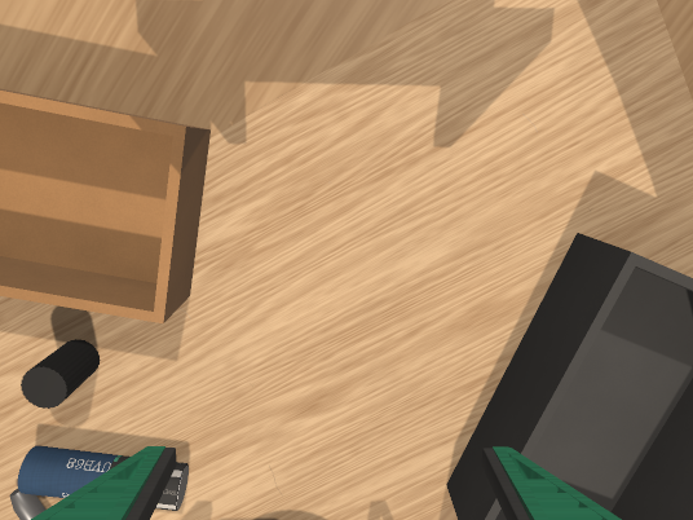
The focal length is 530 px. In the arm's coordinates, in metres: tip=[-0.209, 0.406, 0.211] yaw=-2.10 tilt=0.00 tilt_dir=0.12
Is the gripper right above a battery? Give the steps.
Battery: at (82, 468)
Going straight down, the gripper lands at: (332, 307)
Error right in the picture ≈ -0.110 m
Error up in the picture ≈ -0.071 m
Picture right, in the arm's axes = (cos(yaw), sin(yaw)) = (cos(-2.10), sin(-2.10)) = (-0.505, -0.863)
Picture up, in the arm's axes = (-sin(yaw), cos(yaw)) = (0.863, -0.505)
Move = error right × picture right + error up × picture up = -0.110 × (-0.505, -0.863) + (-0.071) × (0.863, -0.505) = (-0.006, 0.131) m
Target = tip + move = (-0.209, 0.406) + (-0.006, 0.131) = (-0.215, 0.537) m
Distance to move = √((-0.006)² + 0.131²) = 0.131 m
Lined up (within 0.02 m)? 0.131 ≥ 0.02, so no
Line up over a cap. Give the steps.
Cap: at (60, 374)
Going straight down, the gripper lands at: (332, 307)
Error right in the picture ≈ -0.108 m
Error up in the picture ≈ -0.019 m
Picture right, in the arm's axes = (cos(yaw), sin(yaw)) = (cos(-2.10), sin(-2.10)) = (-0.505, -0.863)
Picture up, in the arm's axes = (-sin(yaw), cos(yaw)) = (0.863, -0.505)
Move = error right × picture right + error up × picture up = -0.108 × (-0.505, -0.863) + (-0.019) × (0.863, -0.505) = (0.038, 0.103) m
Target = tip + move = (-0.209, 0.406) + (0.038, 0.103) = (-0.171, 0.509) m
Distance to move = √(0.038² + 0.103²) = 0.110 m
Already lined up (within 0.02 m)? 0.110 ≥ 0.02, so no
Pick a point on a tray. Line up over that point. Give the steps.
Tray: at (30, 195)
Going straight down, the gripper lands at: (332, 307)
Error right in the picture ≈ -0.126 m
Error up in the picture ≈ 0.048 m
Picture right, in the arm's axes = (cos(yaw), sin(yaw)) = (cos(-2.10), sin(-2.10)) = (-0.505, -0.863)
Picture up, in the arm's axes = (-sin(yaw), cos(yaw)) = (0.863, -0.505)
Move = error right × picture right + error up × picture up = -0.126 × (-0.505, -0.863) + 0.048 × (0.863, -0.505) = (0.105, 0.084) m
Target = tip + move = (-0.209, 0.406) + (0.105, 0.084) = (-0.104, 0.490) m
Distance to move = √(0.105² + 0.084²) = 0.134 m
Already lined up (within 0.02 m)? 0.134 ≥ 0.02, so no
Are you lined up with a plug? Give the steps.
Plug: at (26, 506)
Going straight down, the gripper lands at: (332, 307)
Error right in the picture ≈ -0.143 m
Error up in the picture ≈ -0.096 m
Picture right, in the arm's axes = (cos(yaw), sin(yaw)) = (cos(-2.10), sin(-2.10)) = (-0.505, -0.863)
Picture up, in the arm's axes = (-sin(yaw), cos(yaw)) = (0.863, -0.505)
Move = error right × picture right + error up × picture up = -0.143 × (-0.505, -0.863) + (-0.096) × (0.863, -0.505) = (-0.011, 0.172) m
Target = tip + move = (-0.209, 0.406) + (-0.011, 0.172) = (-0.220, 0.578) m
Distance to move = √((-0.011)² + 0.172²) = 0.172 m
Lined up (within 0.02 m)? 0.172 ≥ 0.02, so no
